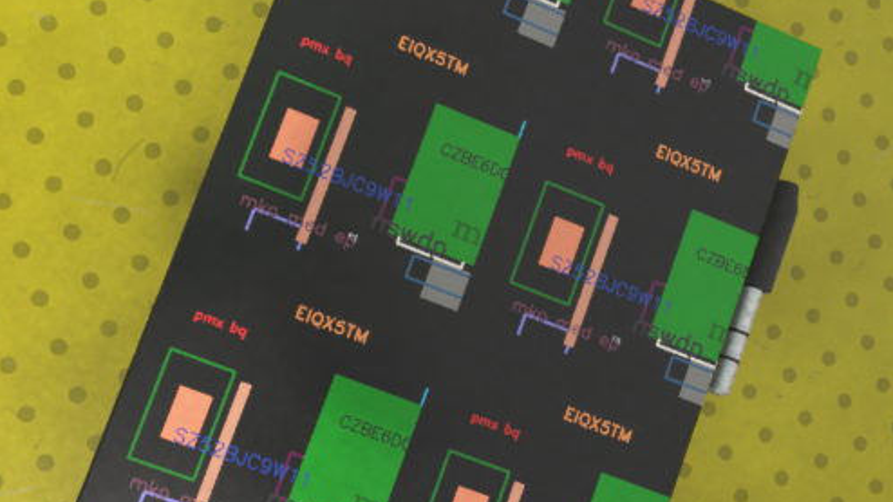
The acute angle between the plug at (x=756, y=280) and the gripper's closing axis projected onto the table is 69 degrees.
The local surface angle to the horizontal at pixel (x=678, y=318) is 0 degrees.
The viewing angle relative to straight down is 14 degrees.
